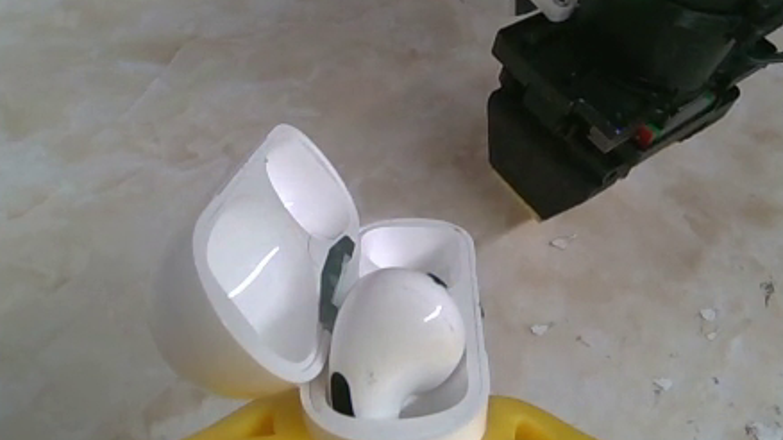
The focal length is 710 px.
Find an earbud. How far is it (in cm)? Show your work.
Pixel: (399, 330)
Edges: (331, 343), (463, 343)
Apparent size = 463 - 331 = 132 px
Physical size ≈ 1.5 cm
Depth = focal length × physical size / apparent size = 710 × 1.5 / 132 = 8.1 cm
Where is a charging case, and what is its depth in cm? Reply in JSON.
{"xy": [269, 262], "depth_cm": 8.4}
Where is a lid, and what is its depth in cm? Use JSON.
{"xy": [245, 321], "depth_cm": 7.0}
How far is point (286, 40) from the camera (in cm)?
41.9
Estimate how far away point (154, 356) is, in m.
0.27
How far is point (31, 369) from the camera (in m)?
0.26
